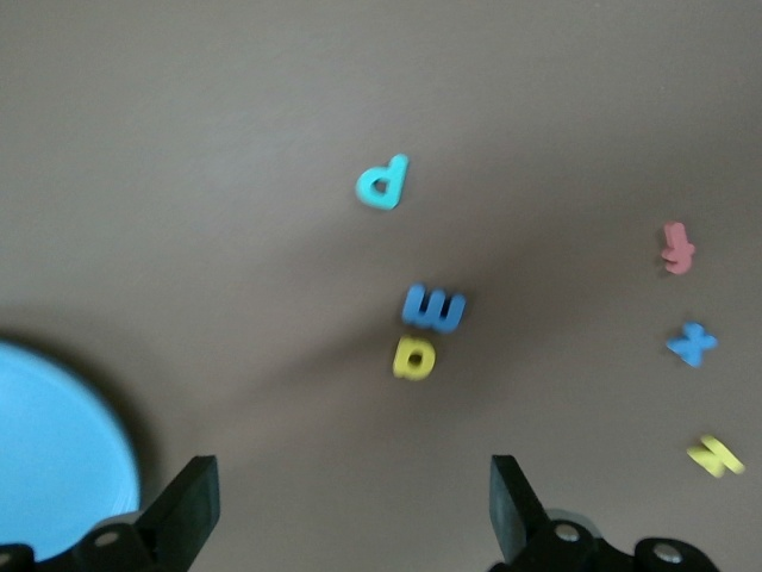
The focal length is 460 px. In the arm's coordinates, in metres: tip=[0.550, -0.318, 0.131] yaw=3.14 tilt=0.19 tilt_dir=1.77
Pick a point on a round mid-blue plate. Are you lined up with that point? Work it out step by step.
Round mid-blue plate: pixel (69, 477)
Spot straight below the gripper: (360, 329)
Error right in the picture ≈ -0.197 m
Error up in the picture ≈ -0.092 m
Picture right, in the arm's axes = (cos(yaw), sin(yaw)) = (cos(3.14), sin(3.14)) = (-1.000, 0.002)
Picture up, in the arm's axes = (-sin(yaw), cos(yaw)) = (-0.002, -1.000)
Move = error right × picture right + error up × picture up = -0.197 × (-1.000, 0.002) + (-0.092) × (-0.002, -1.000) = (0.197, 0.092) m
Target = tip + move = (0.550, -0.318) + (0.197, 0.092) = (0.747, -0.226) m
Length of the move = √(0.197² + 0.092²) = 0.217 m
Lined up (within 0.02 m)? 0.217 ≥ 0.02, so no
